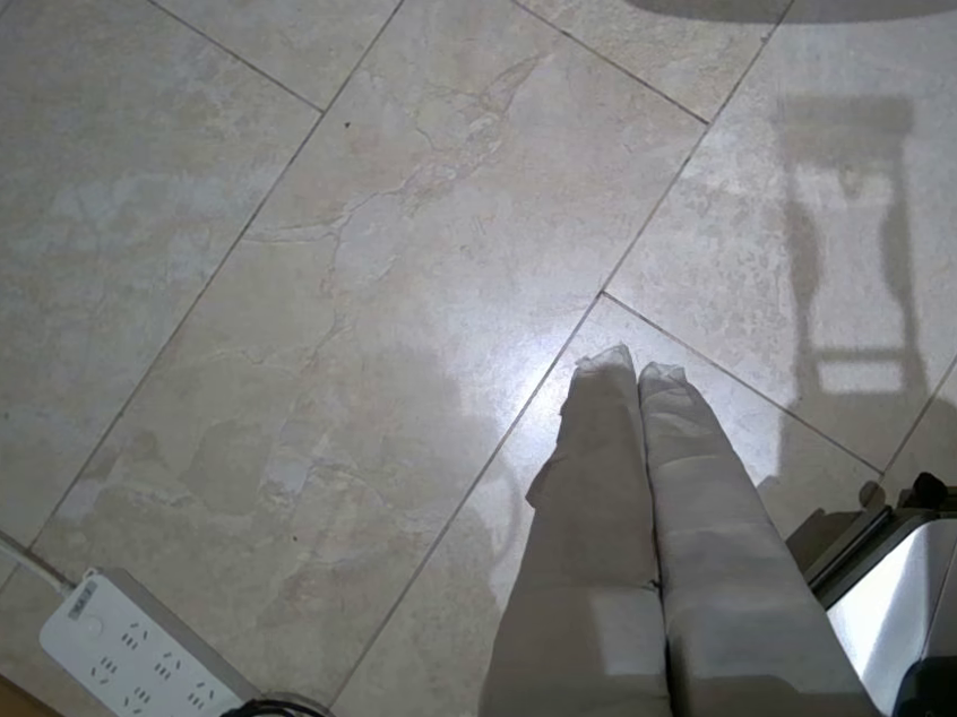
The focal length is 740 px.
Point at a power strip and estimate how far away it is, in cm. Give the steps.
Pixel: (118, 640)
Endpoints: (107, 706), (182, 622)
Size in the image = √((182 - 107)² + (706 - 622)²) = 113 px
Physical size ≈ 10.0 cm
Depth = focal length × physical size / size in the image = 740 × 10.0 / 113 = 65.5 cm
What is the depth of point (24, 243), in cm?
73.1
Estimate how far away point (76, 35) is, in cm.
74.1
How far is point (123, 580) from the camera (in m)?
0.703
